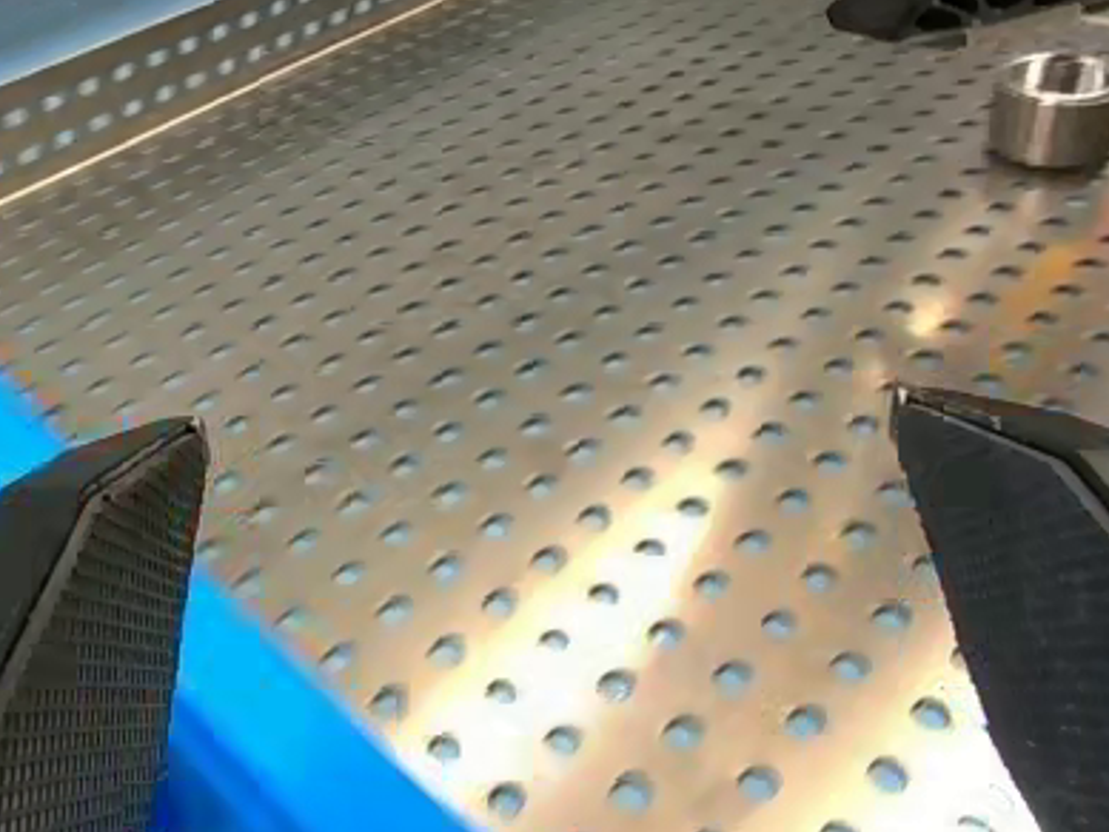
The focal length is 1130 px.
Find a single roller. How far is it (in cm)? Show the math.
Pixel: (1056, 109)
Opposite edges: (1047, 172), (1064, 53)
Apparent size = √((1064 − 1047)² + (172 − 53)²) = 120 px
Physical size ≈ 3.8 cm
Distance = focal length × physical size / apparent size = 1130 × 3.8 / 120 = 35.8 cm
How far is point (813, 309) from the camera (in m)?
0.302
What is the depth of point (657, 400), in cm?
27.7
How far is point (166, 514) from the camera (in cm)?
9.6
